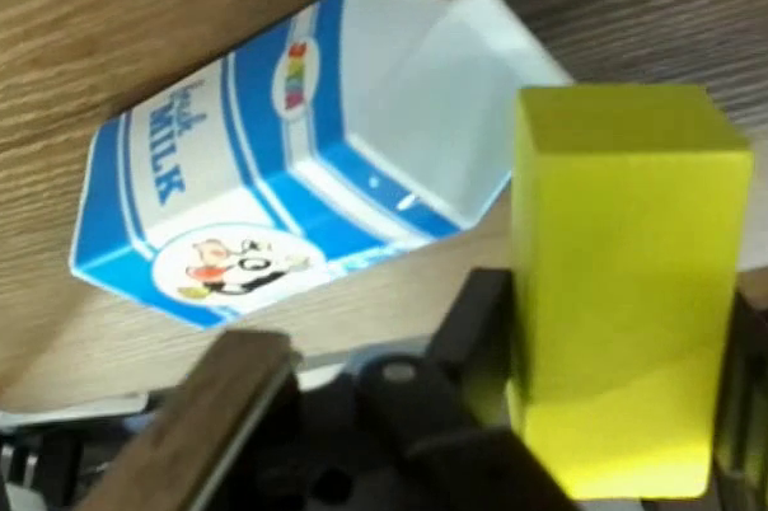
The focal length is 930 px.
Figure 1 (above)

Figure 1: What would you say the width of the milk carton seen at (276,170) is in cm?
5.2 cm
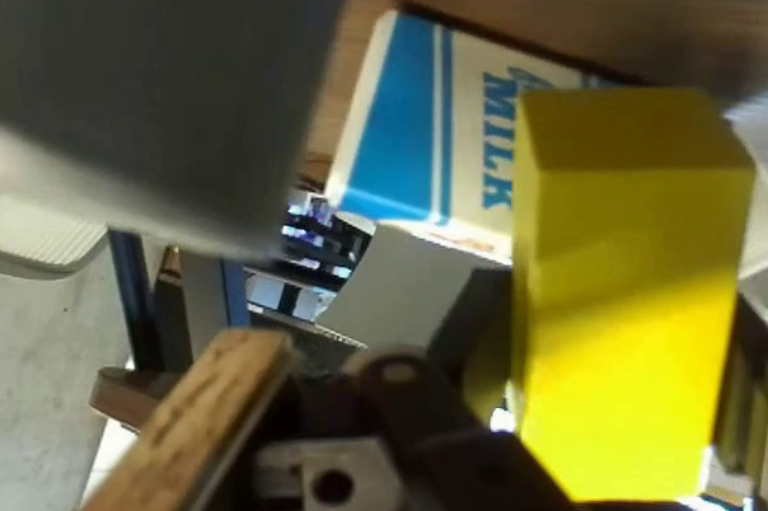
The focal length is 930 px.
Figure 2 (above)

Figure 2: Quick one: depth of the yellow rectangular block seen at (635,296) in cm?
13.9 cm
